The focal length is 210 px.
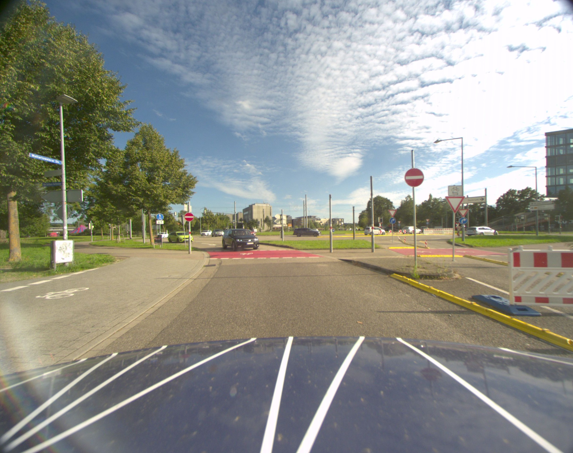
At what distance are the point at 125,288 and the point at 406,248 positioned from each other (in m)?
15.6

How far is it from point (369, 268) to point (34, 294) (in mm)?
10069

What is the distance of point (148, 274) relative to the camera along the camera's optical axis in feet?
27.4

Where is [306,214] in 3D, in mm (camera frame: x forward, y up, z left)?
(47032, 2688, -4559)

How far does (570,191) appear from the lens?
162 feet

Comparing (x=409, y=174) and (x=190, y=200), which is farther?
(x=190, y=200)

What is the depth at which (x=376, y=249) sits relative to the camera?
1463 centimetres

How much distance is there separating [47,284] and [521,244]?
28.2m

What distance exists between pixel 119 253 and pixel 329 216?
1540cm

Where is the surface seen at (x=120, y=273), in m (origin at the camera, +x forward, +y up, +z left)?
(8.48, -1.89, 6.58)

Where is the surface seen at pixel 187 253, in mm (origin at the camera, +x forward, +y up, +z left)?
(14872, -1929, 6955)

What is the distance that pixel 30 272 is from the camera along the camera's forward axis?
8693 millimetres

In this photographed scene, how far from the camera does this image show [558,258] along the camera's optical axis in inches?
377

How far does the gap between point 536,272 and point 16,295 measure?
11845 mm

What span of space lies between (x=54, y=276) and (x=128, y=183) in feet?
39.1

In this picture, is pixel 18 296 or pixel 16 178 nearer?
pixel 18 296

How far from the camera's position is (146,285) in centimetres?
659

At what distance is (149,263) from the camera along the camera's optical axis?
11055 millimetres

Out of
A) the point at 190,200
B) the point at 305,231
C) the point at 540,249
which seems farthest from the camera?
the point at 305,231

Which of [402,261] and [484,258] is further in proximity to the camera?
[484,258]

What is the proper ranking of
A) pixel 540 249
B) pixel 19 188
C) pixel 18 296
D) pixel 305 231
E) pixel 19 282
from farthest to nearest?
pixel 305 231
pixel 540 249
pixel 19 188
pixel 19 282
pixel 18 296

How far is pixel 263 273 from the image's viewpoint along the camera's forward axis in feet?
25.8

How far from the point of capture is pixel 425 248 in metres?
14.7
